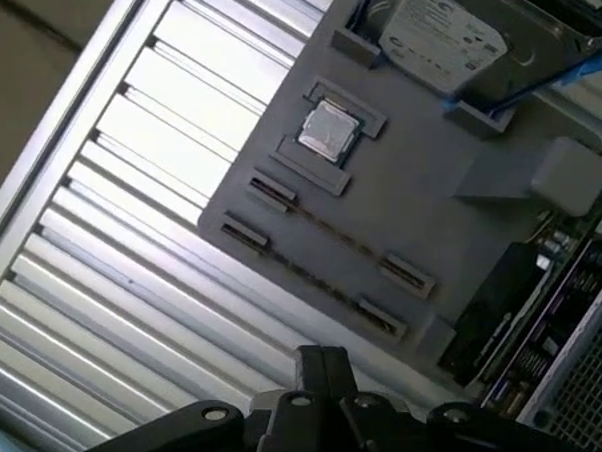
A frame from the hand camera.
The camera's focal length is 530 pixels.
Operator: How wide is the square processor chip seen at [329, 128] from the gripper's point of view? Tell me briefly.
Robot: Measured across, the square processor chip seen at [329, 128] comes to 34 millimetres.
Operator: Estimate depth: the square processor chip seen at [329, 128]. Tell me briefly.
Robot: Measured from the camera, the square processor chip seen at [329, 128] is 358 millimetres away.
